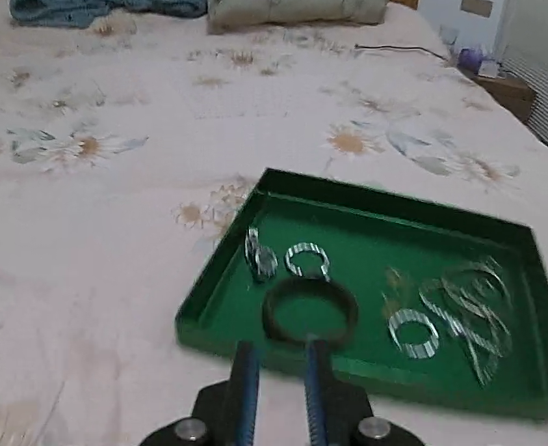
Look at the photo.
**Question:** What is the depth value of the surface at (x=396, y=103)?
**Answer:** 69.4 cm

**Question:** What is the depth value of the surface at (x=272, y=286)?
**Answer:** 33.3 cm

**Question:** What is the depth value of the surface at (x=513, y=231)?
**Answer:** 37.5 cm

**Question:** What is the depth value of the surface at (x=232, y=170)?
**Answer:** 46.7 cm

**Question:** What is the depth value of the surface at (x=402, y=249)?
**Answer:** 37.7 cm

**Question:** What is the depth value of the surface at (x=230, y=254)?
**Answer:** 34.7 cm

